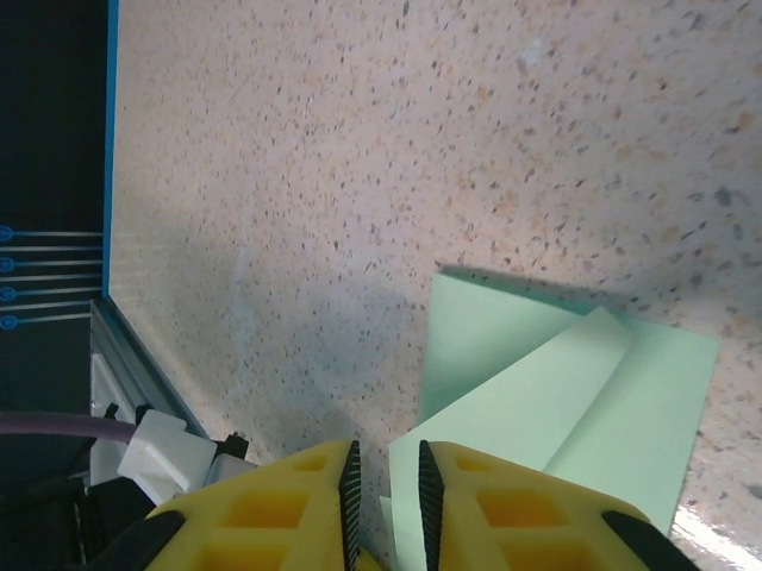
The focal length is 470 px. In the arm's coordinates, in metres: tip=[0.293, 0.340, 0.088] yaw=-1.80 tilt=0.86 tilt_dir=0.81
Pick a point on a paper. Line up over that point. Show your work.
Paper: pixel (558, 393)
Spot straight below the gripper: (553, 391)
Error right in the image: about 0.002 m
Error up in the image: about -0.001 m
Image right, in the arm's axes = (cos(yaw), sin(yaw)) = (cos(-1.80), sin(-1.80)) = (-0.227, -0.974)
Image up, in the arm's axes = (-sin(yaw), cos(yaw)) = (0.974, -0.227)
Move = error right * image right + error up * image up = 0.002 * (-0.227, -0.974) + (-0.001) * (0.974, -0.227) = (-0.001, -0.002) m
Goal = tip + move = (0.293, 0.340) + (-0.001, -0.002) = (0.292, 0.338) m
Length of the move = sqrt((-0.001)^2 + (-0.002)^2) = 0.002 m
Lined up before the move (within 0.02 m)? 0.002 < 0.02, so yes
